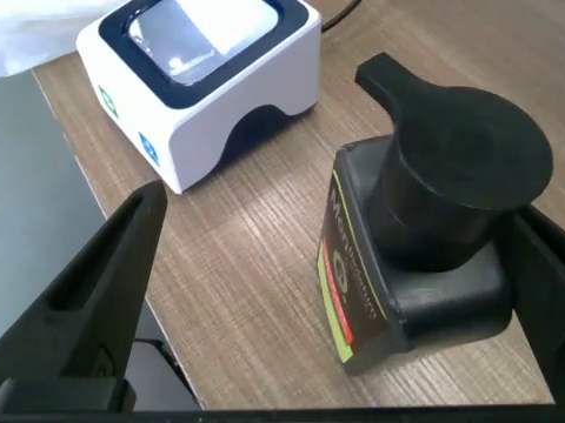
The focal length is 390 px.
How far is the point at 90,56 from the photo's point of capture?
0.210m

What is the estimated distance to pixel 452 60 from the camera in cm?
28.8

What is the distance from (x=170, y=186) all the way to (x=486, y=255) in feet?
0.555

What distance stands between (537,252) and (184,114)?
149mm

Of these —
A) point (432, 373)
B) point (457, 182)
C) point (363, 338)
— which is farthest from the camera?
point (432, 373)

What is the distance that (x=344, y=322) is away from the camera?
0.461ft

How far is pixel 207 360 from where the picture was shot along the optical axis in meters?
0.183

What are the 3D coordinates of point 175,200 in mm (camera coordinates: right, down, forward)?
(-62, -7, 223)

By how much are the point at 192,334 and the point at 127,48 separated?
151mm

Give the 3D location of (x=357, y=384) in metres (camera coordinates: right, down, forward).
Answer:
(0.035, 0.081, 0.180)

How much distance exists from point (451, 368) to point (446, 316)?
108 mm

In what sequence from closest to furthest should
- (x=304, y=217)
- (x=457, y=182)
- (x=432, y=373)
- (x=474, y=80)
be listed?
(x=457, y=182), (x=432, y=373), (x=304, y=217), (x=474, y=80)

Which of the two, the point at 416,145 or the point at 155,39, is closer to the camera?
the point at 416,145

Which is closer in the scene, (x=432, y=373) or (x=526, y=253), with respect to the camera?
(x=526, y=253)

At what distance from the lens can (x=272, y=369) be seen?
182mm

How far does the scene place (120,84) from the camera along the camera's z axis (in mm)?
198

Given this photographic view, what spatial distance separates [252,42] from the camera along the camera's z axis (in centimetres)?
19.3

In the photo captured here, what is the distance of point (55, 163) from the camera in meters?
1.117

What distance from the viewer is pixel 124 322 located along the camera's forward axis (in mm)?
88

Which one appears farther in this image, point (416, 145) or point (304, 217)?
point (304, 217)

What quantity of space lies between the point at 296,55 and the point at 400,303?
15.0cm

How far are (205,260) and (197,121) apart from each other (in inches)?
2.86

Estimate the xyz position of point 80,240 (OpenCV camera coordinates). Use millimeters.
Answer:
(-527, 75, 999)
